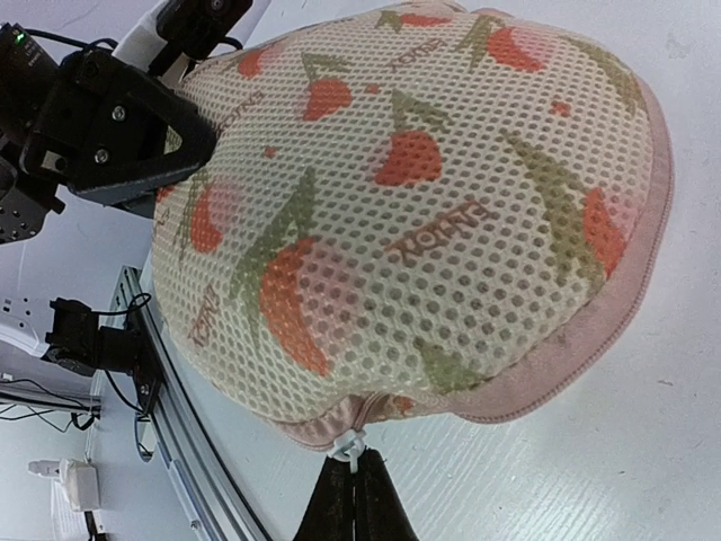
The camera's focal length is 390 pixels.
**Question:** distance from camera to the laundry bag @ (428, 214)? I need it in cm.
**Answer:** Somewhere near 9.2cm.

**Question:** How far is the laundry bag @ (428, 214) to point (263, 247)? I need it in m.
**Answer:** Around 0.045m, point to point.

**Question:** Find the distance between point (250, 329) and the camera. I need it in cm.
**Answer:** 10.1cm.

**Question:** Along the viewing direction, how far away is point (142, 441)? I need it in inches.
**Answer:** 17.6in.

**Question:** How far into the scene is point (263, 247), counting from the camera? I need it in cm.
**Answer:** The depth is 10.3cm.

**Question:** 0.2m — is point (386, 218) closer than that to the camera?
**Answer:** Yes

